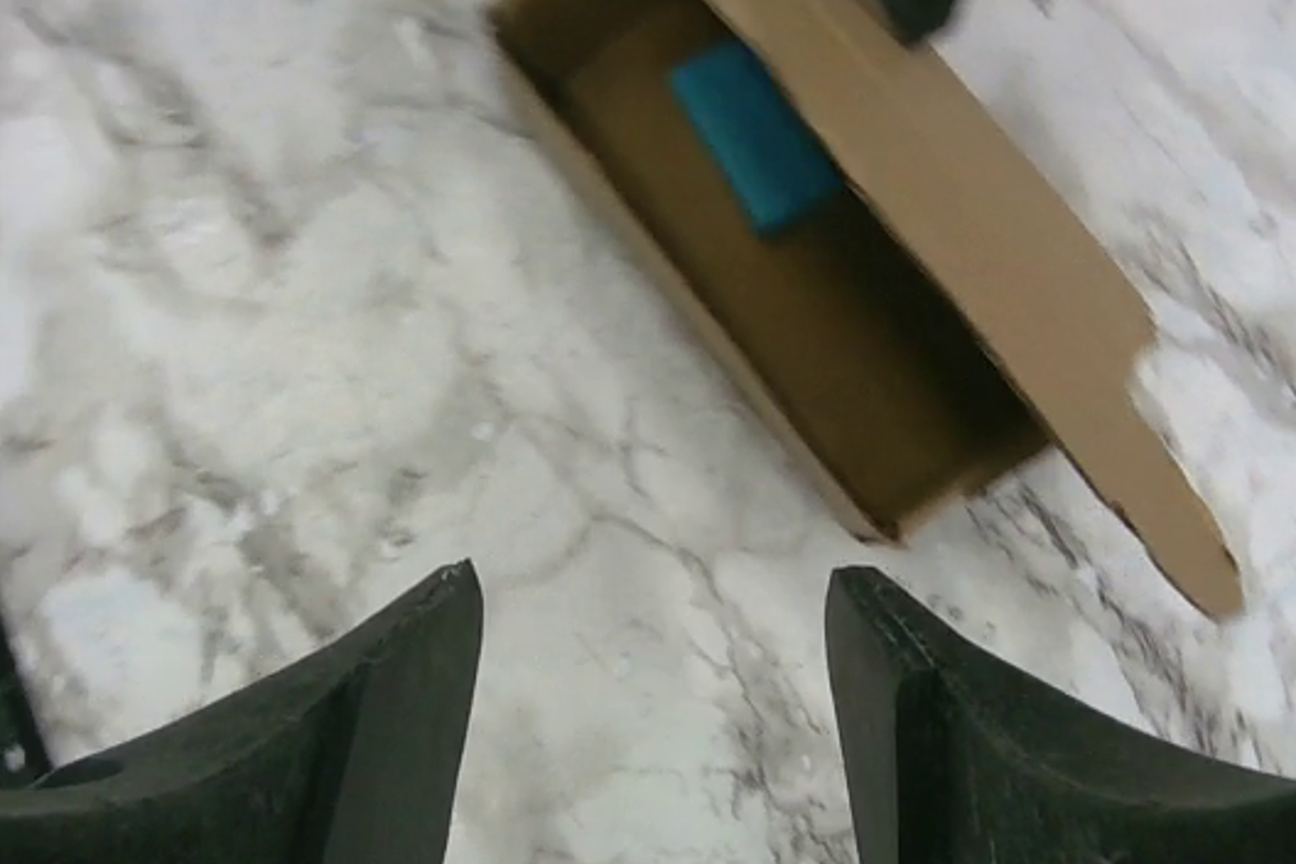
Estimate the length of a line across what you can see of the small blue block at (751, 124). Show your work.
True size: about 5.9 cm
Edge pixels: (707, 51), (804, 213)
Size in pixels = sqrt((804 - 707)^2 + (213 - 51)^2) = 189 px
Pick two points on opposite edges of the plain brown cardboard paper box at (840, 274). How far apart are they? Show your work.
True size: about 9.8 cm
Edge pixels: (727, 367), (1008, 140)
Size in pixels = sqrt((1008 - 727)^2 + (367 - 140)^2) = 361 px
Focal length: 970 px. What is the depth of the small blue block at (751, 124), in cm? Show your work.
Distance = focal length * true size / size in pixels = 970 * 5.9 / 189 = 30.3 cm
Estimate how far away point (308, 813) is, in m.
0.080
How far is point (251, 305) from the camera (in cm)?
29.8
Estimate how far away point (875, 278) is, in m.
0.308
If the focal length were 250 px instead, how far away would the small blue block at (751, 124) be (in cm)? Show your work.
Distance = focal length * true size / size in pixels = 250 * 5.9 / 189 = 7.8 cm
